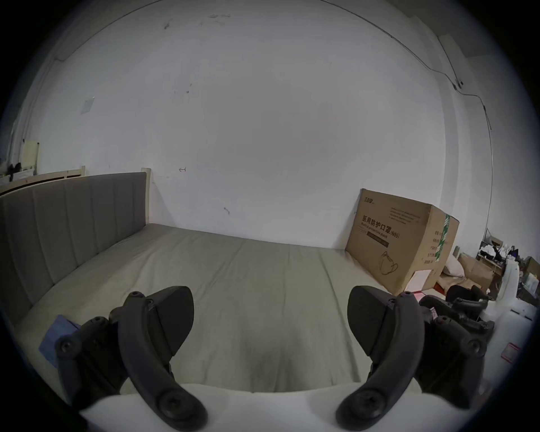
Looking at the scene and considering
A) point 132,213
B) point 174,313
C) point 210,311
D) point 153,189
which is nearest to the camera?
point 174,313

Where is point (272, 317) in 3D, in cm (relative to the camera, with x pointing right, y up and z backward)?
(0.6, -31.9, -44.1)

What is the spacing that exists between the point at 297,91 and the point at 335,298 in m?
1.213

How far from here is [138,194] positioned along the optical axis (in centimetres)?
77.5

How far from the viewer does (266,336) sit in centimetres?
36.5

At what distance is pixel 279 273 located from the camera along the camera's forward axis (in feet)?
2.314

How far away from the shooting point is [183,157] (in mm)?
882

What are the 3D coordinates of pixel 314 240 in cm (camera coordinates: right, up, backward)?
(32.5, -17.0, -112.9)

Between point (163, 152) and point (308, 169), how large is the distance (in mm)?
972

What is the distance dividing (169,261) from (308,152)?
0.998m

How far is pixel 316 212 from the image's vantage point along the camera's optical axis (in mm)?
1078

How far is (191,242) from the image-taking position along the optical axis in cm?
82.9

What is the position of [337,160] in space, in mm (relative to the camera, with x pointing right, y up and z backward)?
(463, 391, -999)

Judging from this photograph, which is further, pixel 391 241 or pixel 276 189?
pixel 276 189

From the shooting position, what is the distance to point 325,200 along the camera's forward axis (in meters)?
1.064

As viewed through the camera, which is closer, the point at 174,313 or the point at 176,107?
the point at 174,313

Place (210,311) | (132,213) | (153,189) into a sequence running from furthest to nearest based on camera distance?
(153,189) → (132,213) → (210,311)

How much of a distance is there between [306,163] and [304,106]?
401 mm

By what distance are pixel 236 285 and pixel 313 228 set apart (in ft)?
2.343

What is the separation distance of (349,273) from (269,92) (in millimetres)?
1217

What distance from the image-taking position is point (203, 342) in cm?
30.2

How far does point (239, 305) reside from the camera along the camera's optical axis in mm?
467
